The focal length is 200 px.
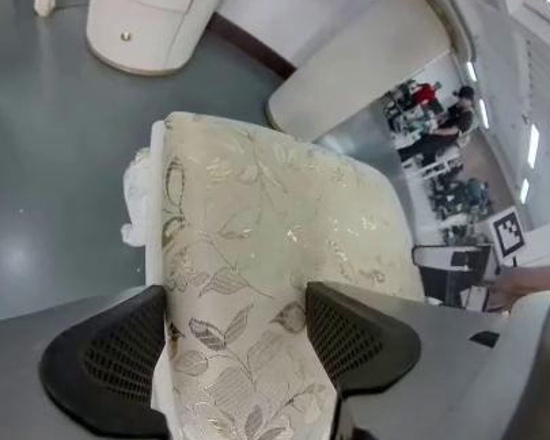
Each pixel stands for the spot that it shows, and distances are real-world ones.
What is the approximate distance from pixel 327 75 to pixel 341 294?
78.3cm

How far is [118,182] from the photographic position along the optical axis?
384 millimetres

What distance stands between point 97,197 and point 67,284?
19.7 centimetres

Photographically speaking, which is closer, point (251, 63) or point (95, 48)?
point (95, 48)

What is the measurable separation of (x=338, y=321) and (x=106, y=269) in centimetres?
45.4

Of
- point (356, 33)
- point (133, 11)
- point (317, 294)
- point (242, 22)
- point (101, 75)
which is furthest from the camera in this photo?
point (242, 22)

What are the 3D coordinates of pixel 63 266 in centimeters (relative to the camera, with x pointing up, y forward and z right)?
(-11.4, 27.6, -40.6)

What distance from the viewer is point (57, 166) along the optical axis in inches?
11.28

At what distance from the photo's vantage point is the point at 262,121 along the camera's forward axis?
0.806 metres

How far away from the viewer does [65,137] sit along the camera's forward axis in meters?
0.301

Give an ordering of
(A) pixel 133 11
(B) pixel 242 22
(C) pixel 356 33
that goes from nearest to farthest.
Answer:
(A) pixel 133 11
(C) pixel 356 33
(B) pixel 242 22

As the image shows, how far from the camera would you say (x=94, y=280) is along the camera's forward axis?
0.315 metres

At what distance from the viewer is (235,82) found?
75.5 cm

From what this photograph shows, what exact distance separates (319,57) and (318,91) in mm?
128

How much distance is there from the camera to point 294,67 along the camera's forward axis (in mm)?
986

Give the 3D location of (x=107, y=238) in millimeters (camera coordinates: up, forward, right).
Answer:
(-52, 350, -350)

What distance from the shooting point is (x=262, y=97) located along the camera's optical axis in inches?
33.68

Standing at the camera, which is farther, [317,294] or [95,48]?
[95,48]

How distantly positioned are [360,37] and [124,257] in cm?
93.4

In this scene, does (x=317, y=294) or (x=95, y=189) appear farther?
(x=95, y=189)

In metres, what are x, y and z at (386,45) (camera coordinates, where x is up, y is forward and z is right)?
(0.550, 0.510, 0.402)

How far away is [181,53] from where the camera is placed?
477 millimetres

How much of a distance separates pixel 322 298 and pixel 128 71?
75.2 centimetres
